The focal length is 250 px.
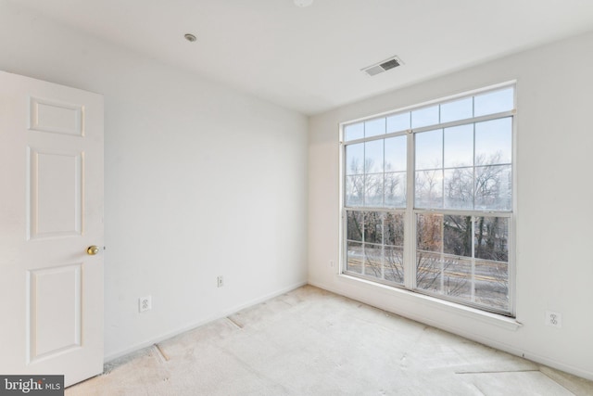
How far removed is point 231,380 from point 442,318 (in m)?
2.09

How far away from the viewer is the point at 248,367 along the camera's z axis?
6.48 ft

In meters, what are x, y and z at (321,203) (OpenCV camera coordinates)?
(0.37, 0.08, 3.70)

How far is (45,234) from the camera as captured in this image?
1666 millimetres

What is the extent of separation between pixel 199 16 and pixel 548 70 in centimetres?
273

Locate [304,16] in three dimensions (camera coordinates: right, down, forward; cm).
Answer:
(5, -126, 176)

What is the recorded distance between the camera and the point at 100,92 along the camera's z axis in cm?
201

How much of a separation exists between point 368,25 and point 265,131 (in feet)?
5.72

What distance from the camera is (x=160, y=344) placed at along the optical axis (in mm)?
2266

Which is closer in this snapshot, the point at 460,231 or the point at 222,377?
the point at 222,377

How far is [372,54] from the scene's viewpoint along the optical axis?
221 cm

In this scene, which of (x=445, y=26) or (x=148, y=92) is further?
(x=148, y=92)

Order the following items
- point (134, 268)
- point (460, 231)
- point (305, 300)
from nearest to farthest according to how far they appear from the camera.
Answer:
point (134, 268)
point (460, 231)
point (305, 300)

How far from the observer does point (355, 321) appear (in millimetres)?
2727

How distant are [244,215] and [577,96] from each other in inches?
124

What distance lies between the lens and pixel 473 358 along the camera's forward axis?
6.88 feet

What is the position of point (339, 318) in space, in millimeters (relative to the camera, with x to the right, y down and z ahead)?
(473, 1322, 2785)

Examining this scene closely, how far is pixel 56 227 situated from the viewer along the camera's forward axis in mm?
1704

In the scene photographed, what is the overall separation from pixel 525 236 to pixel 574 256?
0.30 m

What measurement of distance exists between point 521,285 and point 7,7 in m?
4.31

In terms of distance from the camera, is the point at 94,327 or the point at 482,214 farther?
the point at 482,214

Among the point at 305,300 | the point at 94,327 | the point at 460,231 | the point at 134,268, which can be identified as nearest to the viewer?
the point at 94,327

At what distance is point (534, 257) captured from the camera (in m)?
2.11
